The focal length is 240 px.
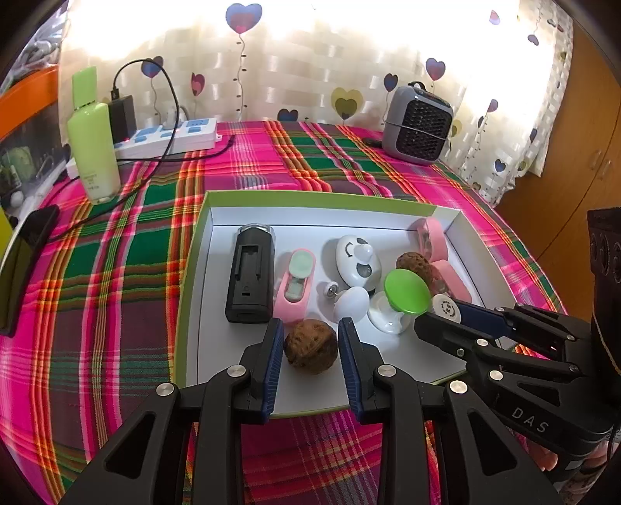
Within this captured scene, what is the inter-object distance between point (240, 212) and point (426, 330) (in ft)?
0.509

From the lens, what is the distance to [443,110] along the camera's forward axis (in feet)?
0.933

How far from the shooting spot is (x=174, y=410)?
5.6cm

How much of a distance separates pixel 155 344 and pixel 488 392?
17.7cm

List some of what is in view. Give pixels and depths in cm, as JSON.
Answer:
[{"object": "walnut", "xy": [311, 347], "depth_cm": 10.8}]

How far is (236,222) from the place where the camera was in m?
0.181

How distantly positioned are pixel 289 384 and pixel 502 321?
0.142 metres

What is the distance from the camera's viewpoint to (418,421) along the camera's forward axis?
5.2 centimetres

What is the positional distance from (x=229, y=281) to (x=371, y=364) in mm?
92

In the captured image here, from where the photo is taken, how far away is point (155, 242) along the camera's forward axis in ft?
0.540

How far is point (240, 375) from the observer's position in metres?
0.075

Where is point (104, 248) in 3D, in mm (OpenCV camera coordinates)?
(-179, -14, 151)

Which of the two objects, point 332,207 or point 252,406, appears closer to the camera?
point 252,406

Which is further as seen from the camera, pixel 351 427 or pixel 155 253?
pixel 155 253

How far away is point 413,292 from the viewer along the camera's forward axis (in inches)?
5.41

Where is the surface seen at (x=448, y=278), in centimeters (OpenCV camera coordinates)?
(10.6, 1.1, 16.2)

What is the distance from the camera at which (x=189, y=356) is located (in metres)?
0.103

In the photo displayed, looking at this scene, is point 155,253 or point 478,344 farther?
point 155,253
